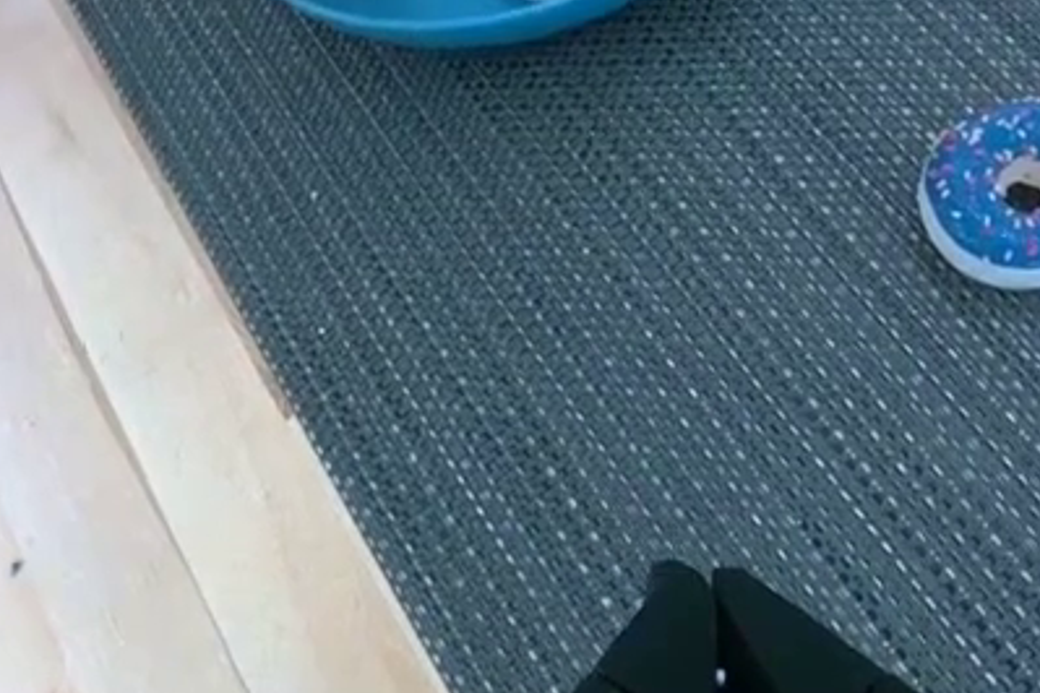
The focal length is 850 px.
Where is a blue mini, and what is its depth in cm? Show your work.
Position in the image: (1028, 175)
Edges: (1025, 102), (1025, 287)
Apparent span = 287 - 102 = 185 px
Real span: about 4.7 cm
Distance from the camera = focal length * real span / apparent span = 850 * 4.7 / 185 = 21.6 cm
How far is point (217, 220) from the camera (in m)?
0.261
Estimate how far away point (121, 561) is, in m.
0.237
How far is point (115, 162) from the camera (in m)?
0.275
